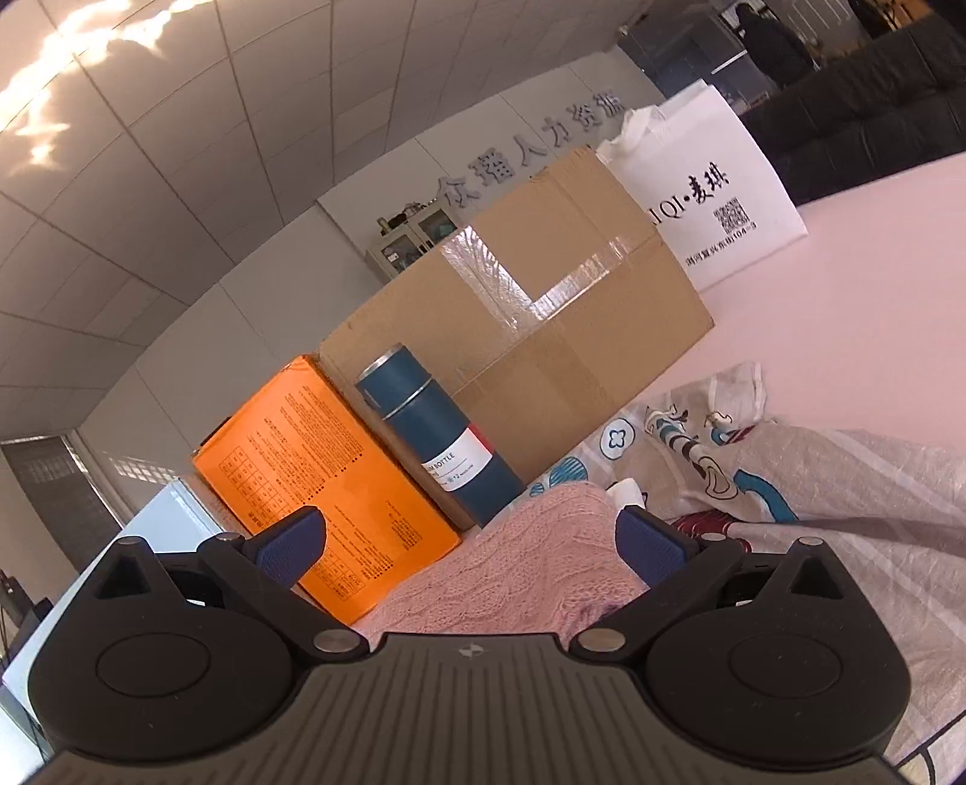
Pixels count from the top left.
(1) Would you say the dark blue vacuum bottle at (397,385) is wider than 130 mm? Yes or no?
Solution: No
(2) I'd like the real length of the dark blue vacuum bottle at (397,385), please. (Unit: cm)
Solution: 18.7 cm
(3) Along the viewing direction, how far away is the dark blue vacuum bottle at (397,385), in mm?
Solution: 410 mm
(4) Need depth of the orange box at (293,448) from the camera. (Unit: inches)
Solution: 18.9 in
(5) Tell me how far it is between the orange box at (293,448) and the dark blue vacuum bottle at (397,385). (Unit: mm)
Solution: 164 mm
